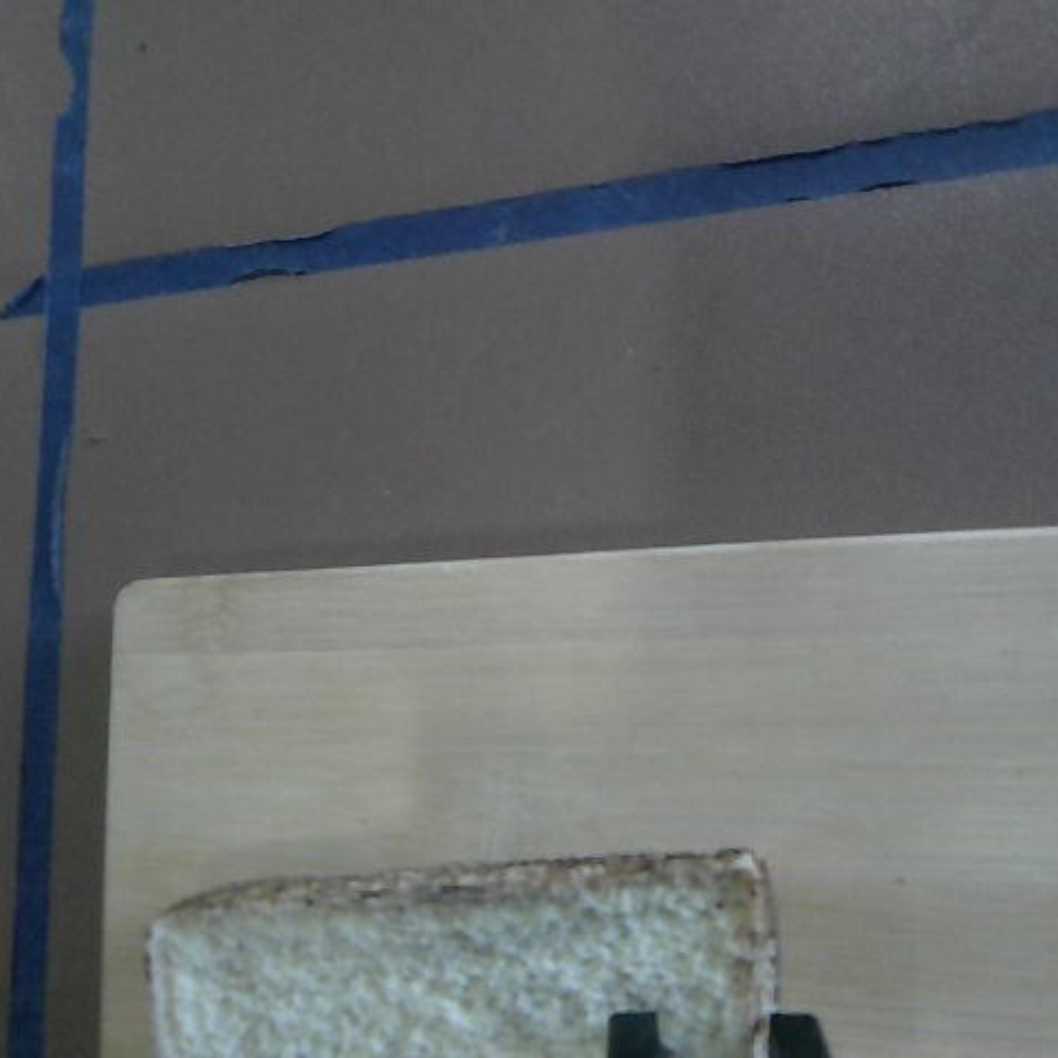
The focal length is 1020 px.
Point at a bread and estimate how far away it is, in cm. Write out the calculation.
Position in the image: (510, 957)
Edges: (148, 954), (774, 954)
Size in the image = 774 - 148 = 626 px
Physical size ~ 10.6 cm
Distance = focal length * physical size / size in the image = 1020 * 10.6 / 626 = 17.3 cm
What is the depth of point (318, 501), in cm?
21.8
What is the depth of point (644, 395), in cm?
19.9
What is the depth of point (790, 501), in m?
0.19
